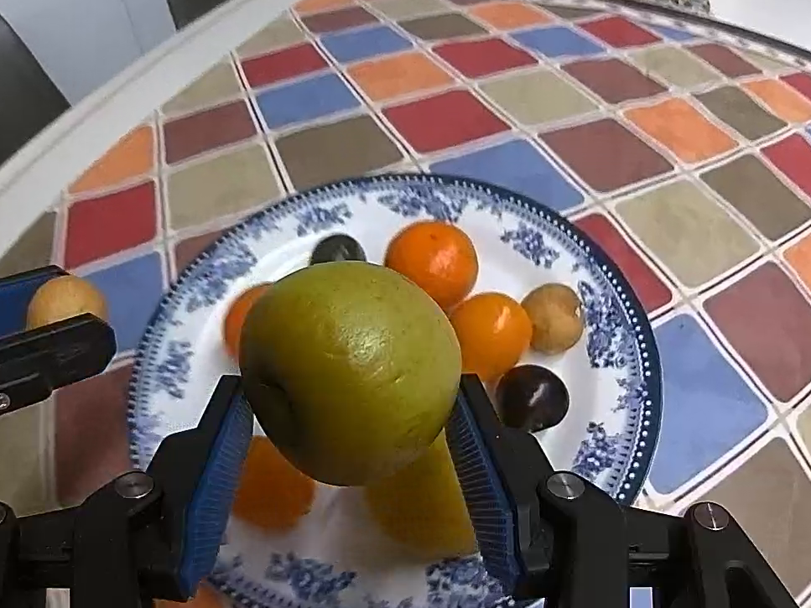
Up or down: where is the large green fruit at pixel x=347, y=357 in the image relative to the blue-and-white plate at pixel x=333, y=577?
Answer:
up
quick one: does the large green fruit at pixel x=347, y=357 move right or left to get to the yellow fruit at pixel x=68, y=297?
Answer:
left
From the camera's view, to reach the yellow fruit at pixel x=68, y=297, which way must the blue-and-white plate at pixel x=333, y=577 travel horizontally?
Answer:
left
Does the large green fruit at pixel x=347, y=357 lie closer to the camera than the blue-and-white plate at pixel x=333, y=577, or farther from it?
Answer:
closer
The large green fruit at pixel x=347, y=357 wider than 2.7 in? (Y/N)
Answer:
N.
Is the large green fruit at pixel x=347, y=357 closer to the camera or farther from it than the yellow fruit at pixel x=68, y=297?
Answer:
closer
